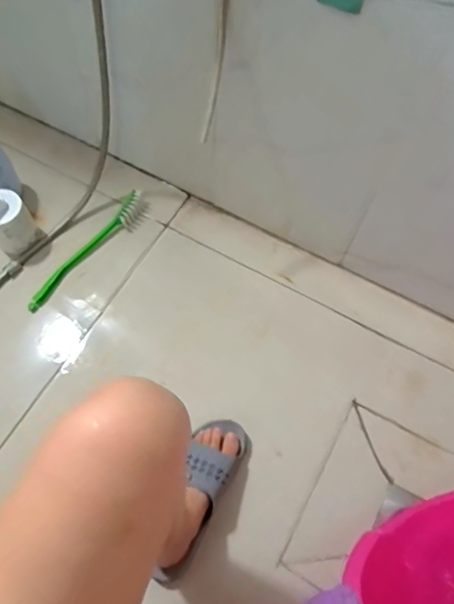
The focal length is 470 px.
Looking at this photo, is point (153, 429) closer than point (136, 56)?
Yes

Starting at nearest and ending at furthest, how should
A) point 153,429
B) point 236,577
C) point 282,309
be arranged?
point 153,429
point 236,577
point 282,309

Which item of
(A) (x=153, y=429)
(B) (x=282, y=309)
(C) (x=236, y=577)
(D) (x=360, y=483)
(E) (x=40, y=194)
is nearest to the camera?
(A) (x=153, y=429)

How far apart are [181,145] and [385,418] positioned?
674 millimetres

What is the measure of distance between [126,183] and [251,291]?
1.282ft

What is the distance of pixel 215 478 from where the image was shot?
0.759 m

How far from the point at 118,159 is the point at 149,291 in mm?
334

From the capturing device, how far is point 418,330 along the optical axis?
0.964m

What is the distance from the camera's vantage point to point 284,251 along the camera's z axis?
3.343 ft

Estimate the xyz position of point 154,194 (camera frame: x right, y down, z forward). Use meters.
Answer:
(-0.163, -0.244, 1.070)

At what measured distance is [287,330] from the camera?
0.911 metres

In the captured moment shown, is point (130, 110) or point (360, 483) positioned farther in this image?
point (130, 110)

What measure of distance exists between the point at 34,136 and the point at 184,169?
36.5cm

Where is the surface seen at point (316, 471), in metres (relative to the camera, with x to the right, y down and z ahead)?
(0.158, 0.299, 0.831)

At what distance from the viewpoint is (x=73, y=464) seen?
345 mm

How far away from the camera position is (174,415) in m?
0.383

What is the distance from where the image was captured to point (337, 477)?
831mm

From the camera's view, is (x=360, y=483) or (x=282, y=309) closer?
(x=360, y=483)

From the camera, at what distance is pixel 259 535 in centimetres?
80.1

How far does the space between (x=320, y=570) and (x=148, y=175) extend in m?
0.866

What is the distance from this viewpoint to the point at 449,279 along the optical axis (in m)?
0.871

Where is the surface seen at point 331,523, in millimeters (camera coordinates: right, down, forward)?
(179, 380, 810)

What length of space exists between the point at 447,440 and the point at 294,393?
29.2 centimetres
